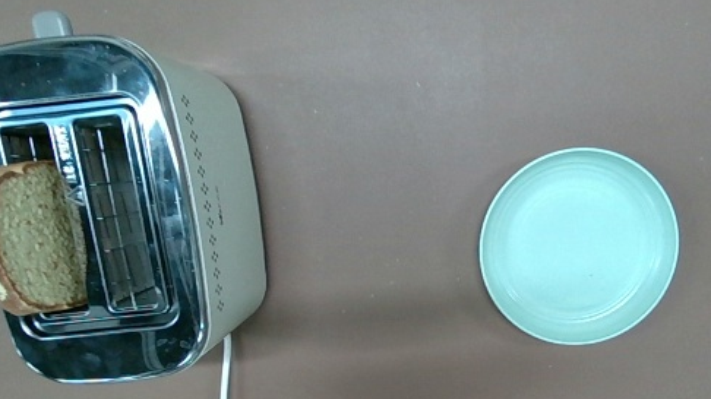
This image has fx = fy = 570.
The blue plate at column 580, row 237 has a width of 19.8 centimetres.
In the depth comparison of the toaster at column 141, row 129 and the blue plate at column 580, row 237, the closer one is the toaster.
